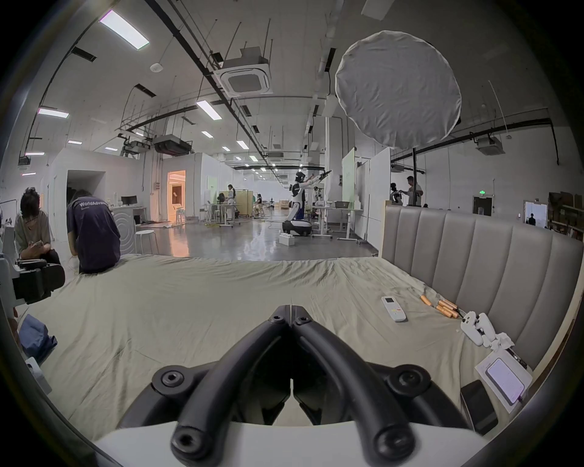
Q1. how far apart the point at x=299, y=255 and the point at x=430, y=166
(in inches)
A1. 315.7in

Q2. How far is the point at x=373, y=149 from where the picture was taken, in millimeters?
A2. 5913mm

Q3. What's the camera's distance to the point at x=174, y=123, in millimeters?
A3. 5050mm

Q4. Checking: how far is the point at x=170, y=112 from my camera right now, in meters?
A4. 3.538m

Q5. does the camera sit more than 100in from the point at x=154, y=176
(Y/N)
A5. Y

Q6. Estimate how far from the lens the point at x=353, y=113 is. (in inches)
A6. 38.4in

